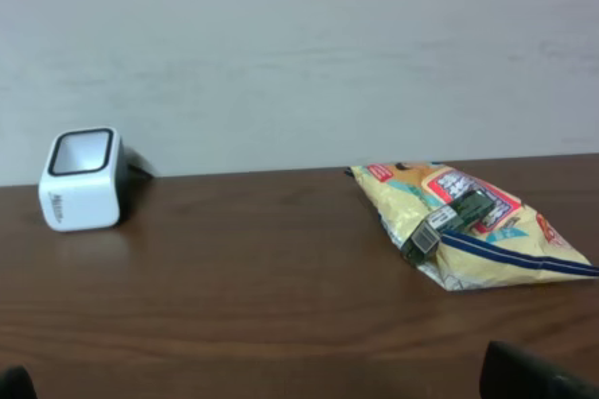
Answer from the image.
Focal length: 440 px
| end effector tip to the packet at pixel [510, 251] distance | 0.319 m |
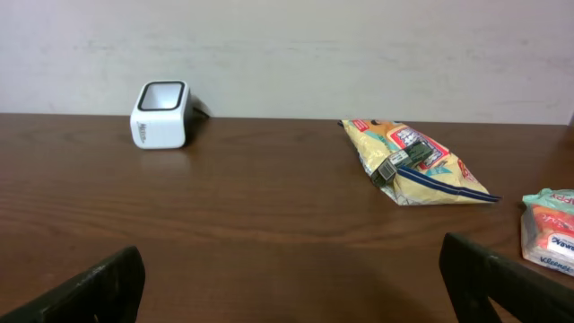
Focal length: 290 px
| end effector tip to the packet at pixel [547, 221] distance | 0.348 m |
